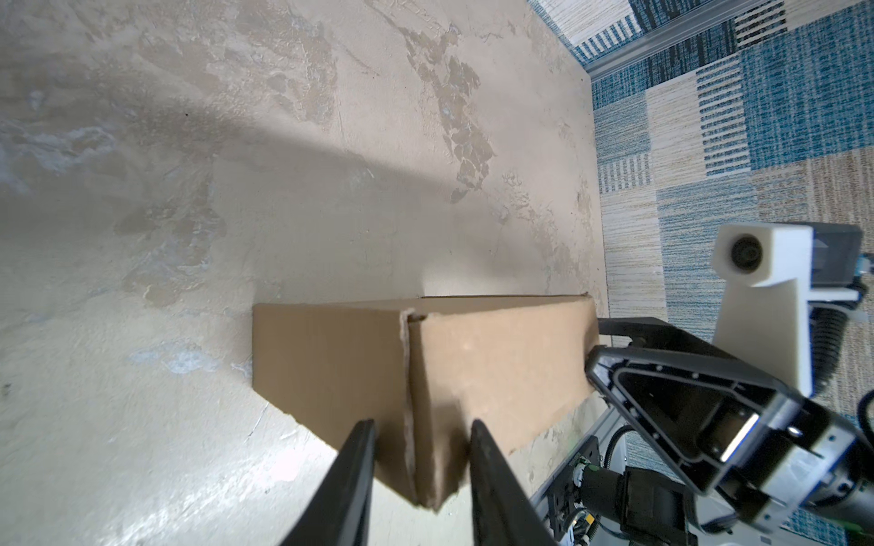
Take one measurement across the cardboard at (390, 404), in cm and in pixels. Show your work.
True size ≈ 15.8 cm
Edges: (275, 406), (581, 401)
Size in the image = sqrt((581 - 275)^2 + (406 - 401)^2) = 306 px
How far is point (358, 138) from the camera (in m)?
0.26
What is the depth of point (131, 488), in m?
0.15
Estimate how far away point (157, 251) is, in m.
0.17
